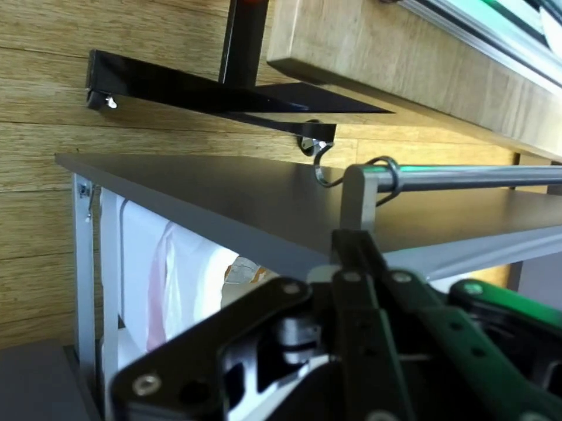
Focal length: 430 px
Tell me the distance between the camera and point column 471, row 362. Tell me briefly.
3.4 inches, roughly.
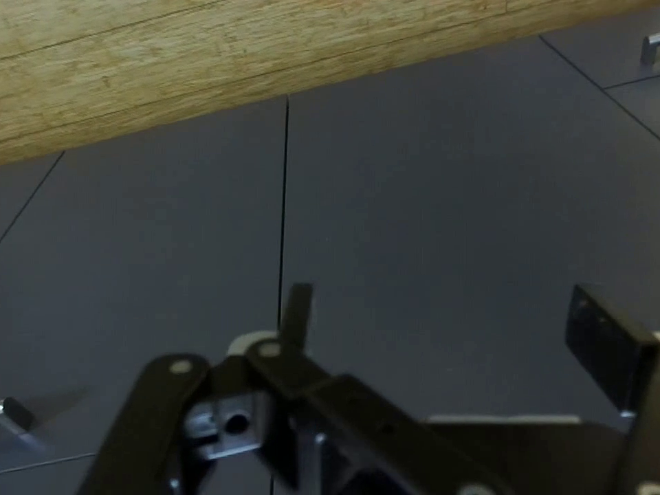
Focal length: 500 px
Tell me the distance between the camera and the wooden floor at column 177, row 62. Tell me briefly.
35.5 inches, roughly.
